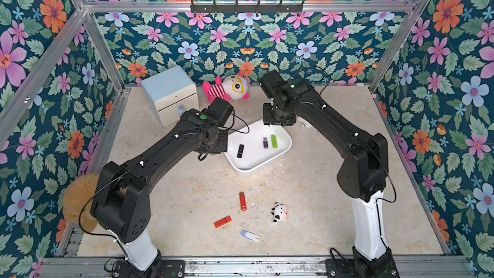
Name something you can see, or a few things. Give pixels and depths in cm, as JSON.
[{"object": "red rectangular usb drive", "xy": [226, 219], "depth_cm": 84.9}, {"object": "red rounded usb drive", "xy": [242, 195], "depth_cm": 90.1}, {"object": "black hook rail", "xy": [195, 8], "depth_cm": 94.1}, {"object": "small cow plush toy", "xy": [279, 212], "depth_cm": 84.3}, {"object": "white blue usb drive", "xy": [246, 234], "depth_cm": 81.9}]
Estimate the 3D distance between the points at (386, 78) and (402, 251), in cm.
69.8
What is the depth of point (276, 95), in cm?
68.5
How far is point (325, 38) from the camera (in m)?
1.088
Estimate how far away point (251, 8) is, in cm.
95.4
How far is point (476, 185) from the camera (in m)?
0.752
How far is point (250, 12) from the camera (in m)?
0.993
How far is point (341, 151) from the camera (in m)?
0.572
